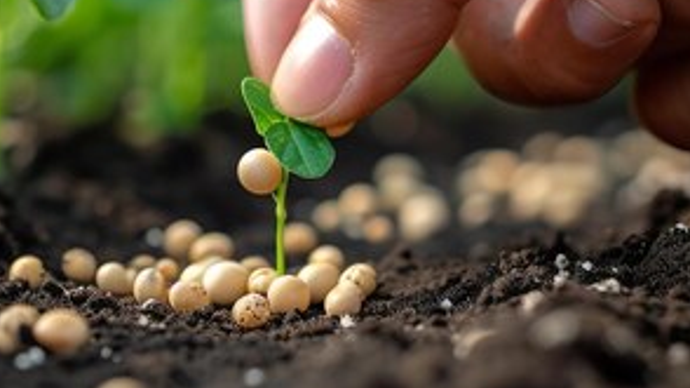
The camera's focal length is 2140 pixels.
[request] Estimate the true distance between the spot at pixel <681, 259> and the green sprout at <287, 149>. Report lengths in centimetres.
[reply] 5.8 cm
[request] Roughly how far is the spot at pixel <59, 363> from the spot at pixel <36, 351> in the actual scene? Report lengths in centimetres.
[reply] 0.4 cm
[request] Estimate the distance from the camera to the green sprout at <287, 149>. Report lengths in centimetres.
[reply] 30.4 cm
